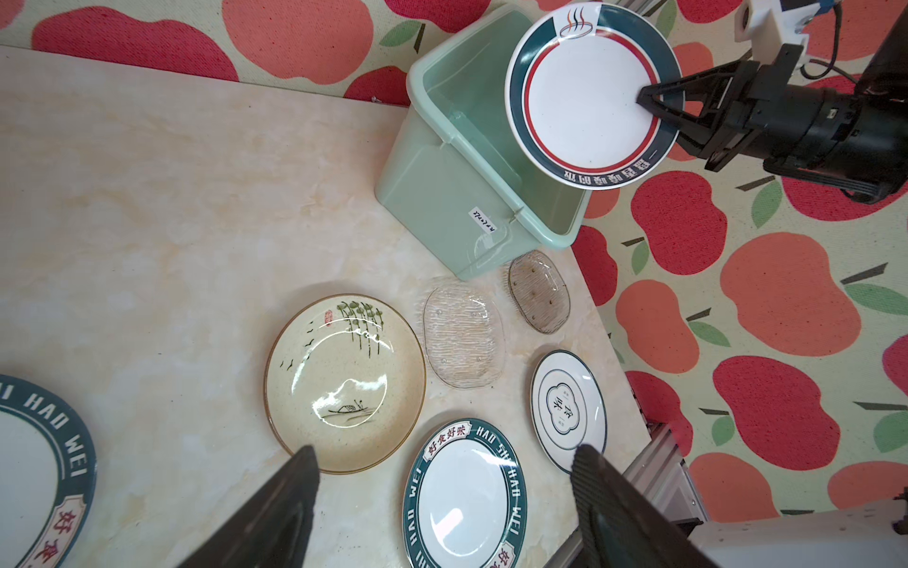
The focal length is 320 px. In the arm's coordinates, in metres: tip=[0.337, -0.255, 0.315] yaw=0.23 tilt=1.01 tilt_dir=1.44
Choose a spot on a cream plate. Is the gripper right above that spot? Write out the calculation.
Cream plate: pixel (345, 369)
Going straight down, the gripper lands at: (300, 447)
Error right in the picture ≈ 0.035 m
Error up in the picture ≈ 0.077 m
Picture right, in the arm's axes = (cos(yaw), sin(yaw)) = (cos(0.23), sin(0.23)) = (0.974, 0.228)
Picture up, in the arm's axes = (-sin(yaw), cos(yaw)) = (-0.228, 0.974)
Move = error right × picture right + error up × picture up = 0.035 × (0.974, 0.228) + 0.077 × (-0.228, 0.974) = (0.017, 0.083) m
Target = tip + move = (0.337, -0.255) + (0.017, 0.083) = (0.354, -0.172) m
Distance to move = √(0.017² + 0.083²) = 0.085 m
Lined up (within 0.02 m)? 0.085 ≥ 0.02, so no
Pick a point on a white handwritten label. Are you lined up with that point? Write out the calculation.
White handwritten label: pixel (477, 216)
Going straight down, the gripper lands at: (300, 447)
Error right in the picture ≈ 0.145 m
Error up in the picture ≈ 0.242 m
Picture right, in the arm's axes = (cos(yaw), sin(yaw)) = (cos(0.23), sin(0.23)) = (0.974, 0.228)
Picture up, in the arm's axes = (-sin(yaw), cos(yaw)) = (-0.228, 0.974)
Move = error right × picture right + error up × picture up = 0.145 × (0.974, 0.228) + 0.242 × (-0.228, 0.974) = (0.086, 0.269) m
Target = tip + move = (0.337, -0.255) + (0.086, 0.269) = (0.423, 0.014) m
Distance to move = √(0.086² + 0.269²) = 0.282 m
Lined up (within 0.02 m)? 0.282 ≥ 0.02, so no
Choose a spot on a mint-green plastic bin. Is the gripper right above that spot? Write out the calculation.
Mint-green plastic bin: pixel (461, 186)
Going straight down, the gripper lands at: (300, 447)
Error right in the picture ≈ 0.111 m
Error up in the picture ≈ 0.260 m
Picture right, in the arm's axes = (cos(yaw), sin(yaw)) = (cos(0.23), sin(0.23)) = (0.974, 0.228)
Picture up, in the arm's axes = (-sin(yaw), cos(yaw)) = (-0.228, 0.974)
Move = error right × picture right + error up × picture up = 0.111 × (0.974, 0.228) + 0.260 × (-0.228, 0.974) = (0.049, 0.279) m
Target = tip + move = (0.337, -0.255) + (0.049, 0.279) = (0.386, 0.024) m
Distance to move = √(0.049² + 0.279²) = 0.283 m
Lined up (within 0.02 m)? 0.283 ≥ 0.02, so no
